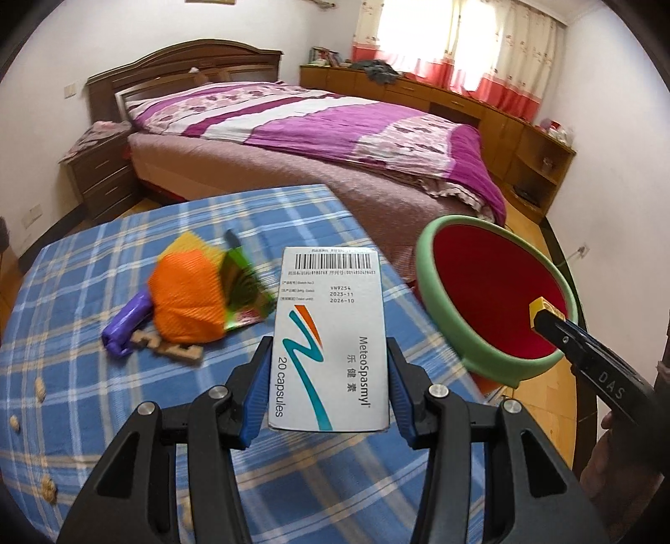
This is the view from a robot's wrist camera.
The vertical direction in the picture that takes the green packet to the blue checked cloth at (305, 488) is down.
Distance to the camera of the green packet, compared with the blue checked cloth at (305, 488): farther.
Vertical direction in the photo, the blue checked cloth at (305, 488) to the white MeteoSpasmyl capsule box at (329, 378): up.
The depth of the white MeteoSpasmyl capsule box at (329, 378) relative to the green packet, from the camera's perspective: closer.
